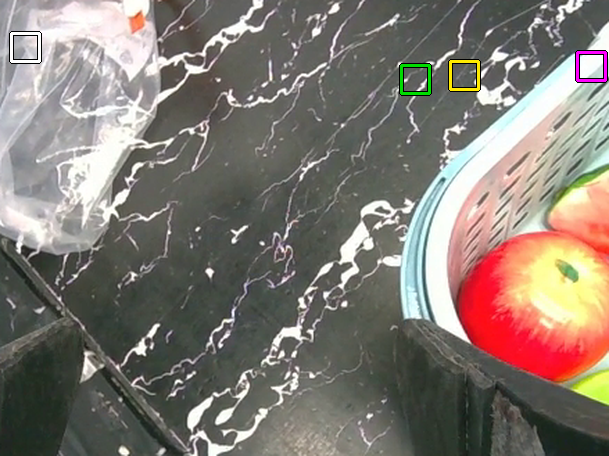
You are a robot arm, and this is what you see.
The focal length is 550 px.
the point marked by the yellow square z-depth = 38.7 centimetres
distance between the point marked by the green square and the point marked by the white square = 31.7 centimetres
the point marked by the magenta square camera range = 19.9 centimetres
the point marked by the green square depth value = 39.4 centimetres
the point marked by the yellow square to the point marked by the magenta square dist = 19.4 centimetres
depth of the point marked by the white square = 44.8 centimetres
